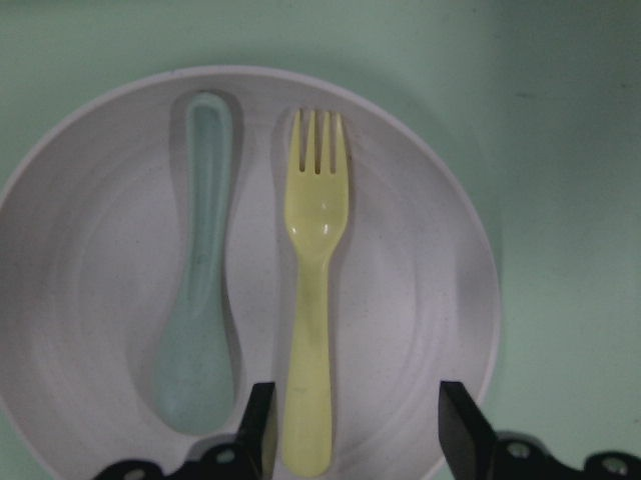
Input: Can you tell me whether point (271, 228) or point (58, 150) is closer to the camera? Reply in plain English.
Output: The nearer one is point (58, 150).
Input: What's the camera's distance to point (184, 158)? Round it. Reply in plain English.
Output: Maybe 7 inches.
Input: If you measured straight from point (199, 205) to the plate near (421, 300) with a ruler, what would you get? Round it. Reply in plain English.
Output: Straight line: 4 inches.
